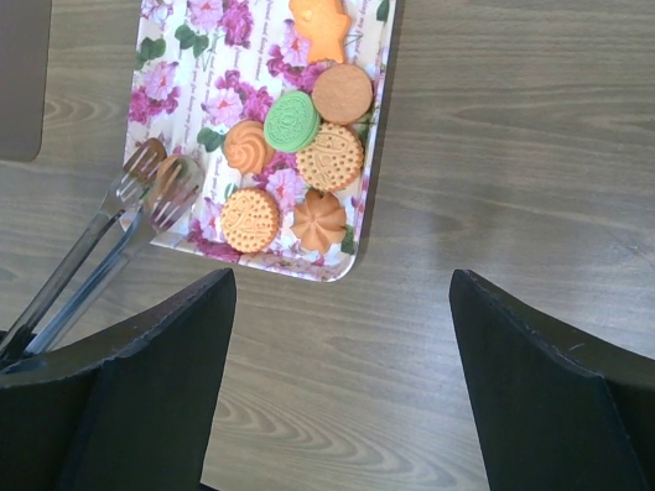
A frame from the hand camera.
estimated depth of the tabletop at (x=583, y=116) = 281 millimetres.
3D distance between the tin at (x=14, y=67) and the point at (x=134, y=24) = 118 millimetres.
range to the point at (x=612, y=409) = 60 millimetres.
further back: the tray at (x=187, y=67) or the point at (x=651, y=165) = The tray at (x=187, y=67).
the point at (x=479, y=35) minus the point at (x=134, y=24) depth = -111 millimetres.
